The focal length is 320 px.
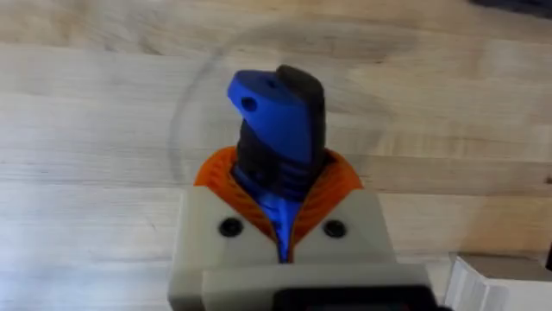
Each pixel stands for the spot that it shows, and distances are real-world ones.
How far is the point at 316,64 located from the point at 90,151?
263 mm

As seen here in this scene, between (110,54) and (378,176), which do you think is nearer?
(110,54)

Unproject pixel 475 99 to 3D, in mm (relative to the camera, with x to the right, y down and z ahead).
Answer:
(239, -62, 386)

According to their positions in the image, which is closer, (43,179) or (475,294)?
(43,179)

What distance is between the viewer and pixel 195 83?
33.9 centimetres

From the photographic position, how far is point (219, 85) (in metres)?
0.34

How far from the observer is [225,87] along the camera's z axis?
0.34 m

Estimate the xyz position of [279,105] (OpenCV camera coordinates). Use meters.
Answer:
(0.000, -0.024, 0.168)

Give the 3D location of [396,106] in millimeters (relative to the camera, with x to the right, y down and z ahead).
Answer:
(138, -52, 374)

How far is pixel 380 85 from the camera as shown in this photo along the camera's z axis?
367 millimetres

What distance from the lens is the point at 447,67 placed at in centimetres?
37.3

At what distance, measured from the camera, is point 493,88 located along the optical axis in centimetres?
38.6

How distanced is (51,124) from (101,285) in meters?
0.19

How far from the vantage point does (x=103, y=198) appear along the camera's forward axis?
34.9 centimetres

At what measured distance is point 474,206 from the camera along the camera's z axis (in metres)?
0.41

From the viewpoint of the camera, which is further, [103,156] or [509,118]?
[509,118]

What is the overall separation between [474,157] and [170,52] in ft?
1.26

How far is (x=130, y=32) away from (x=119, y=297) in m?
0.30

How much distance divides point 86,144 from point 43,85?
0.230ft

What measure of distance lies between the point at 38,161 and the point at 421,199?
0.44m

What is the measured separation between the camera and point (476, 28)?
36.7 centimetres
